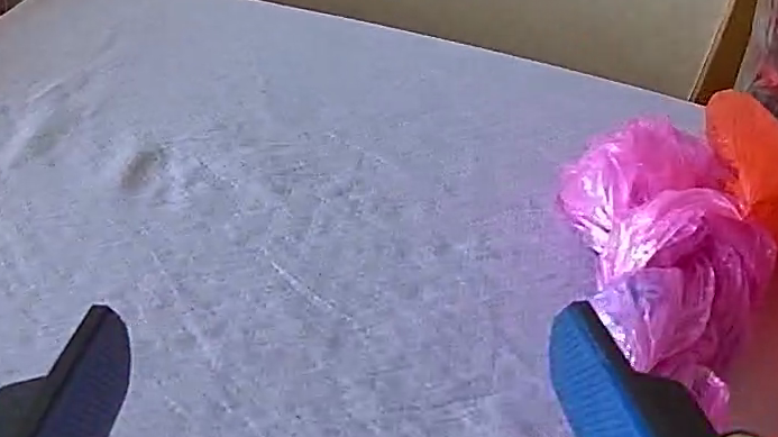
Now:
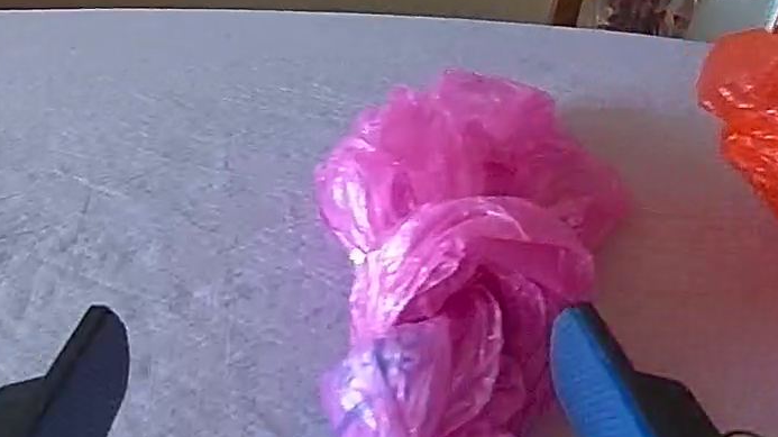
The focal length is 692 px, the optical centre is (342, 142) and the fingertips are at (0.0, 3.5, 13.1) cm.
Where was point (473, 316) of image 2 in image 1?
[694, 274]
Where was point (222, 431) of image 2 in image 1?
[476, 349]
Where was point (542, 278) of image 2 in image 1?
[745, 254]
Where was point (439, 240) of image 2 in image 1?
[683, 211]
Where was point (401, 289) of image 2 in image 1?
[652, 242]
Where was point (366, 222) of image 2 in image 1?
[612, 205]
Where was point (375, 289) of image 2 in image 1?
[626, 245]
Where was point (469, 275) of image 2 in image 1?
[699, 241]
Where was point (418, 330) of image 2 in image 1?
[661, 273]
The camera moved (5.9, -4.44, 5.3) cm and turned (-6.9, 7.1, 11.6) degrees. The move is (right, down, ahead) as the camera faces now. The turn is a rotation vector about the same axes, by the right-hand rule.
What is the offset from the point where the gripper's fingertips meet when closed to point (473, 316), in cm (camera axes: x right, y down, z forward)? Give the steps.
Match in image 1: (694, 274)
Lens distortion: large, but it mostly cancels out here
With the camera's turn undone = (694, 274) rotated by (6.9, -7.1, -11.6) degrees = (599, 125)
Parallax in y = 125 − 316 = -191 px
Pixels from centre = 125 − 142 = -17 px
Depth = (focal length × move down − pixels from centre × move ahead) / parallax = (692 × (-4.44) − (-17) × 5.3) / (-191) = (-3072.48 − (-90.1)) / (-191) = -2982.38 / (-191) = 15.6 cm
Right of the camera ≈ 3.1 cm
Down from the camera ≈ 4.0 cm
From the fingertips = (right, down, depth) − fingertips = (3.1, 4.0, 15.6) − (0.0, 3.5, 13.1) = (3.1, 0.5, 2.5) cm
Would the fingertips close on that exact spot? no
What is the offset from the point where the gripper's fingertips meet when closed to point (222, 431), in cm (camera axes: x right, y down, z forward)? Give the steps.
Match in image 1: (476, 349)
Lens distortion: too large to triangulate
Depth ≈ 17.3 cm
Right of the camera ≈ -3.2 cm
Down from the camera ≈ 7.8 cm
From the fingertips = (right, down, depth) − fingertips = (-3.2, 7.8, 17.3) − (0.0, 3.5, 13.1) = (-3.2, 4.3, 4.2) cm
Would the fingertips close on that exact spot? no
